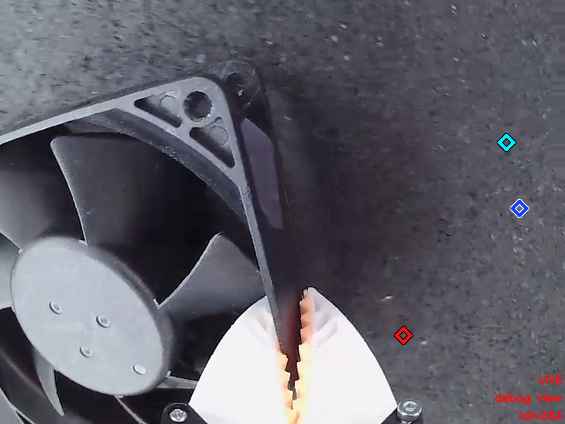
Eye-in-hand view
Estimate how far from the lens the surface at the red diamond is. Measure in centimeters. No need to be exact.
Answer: 13 centimetres
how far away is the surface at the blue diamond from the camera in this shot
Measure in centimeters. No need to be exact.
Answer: 11 centimetres
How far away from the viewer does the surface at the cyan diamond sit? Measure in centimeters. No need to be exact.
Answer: 11 centimetres
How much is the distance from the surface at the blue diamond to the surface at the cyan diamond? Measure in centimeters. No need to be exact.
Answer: 2 centimetres
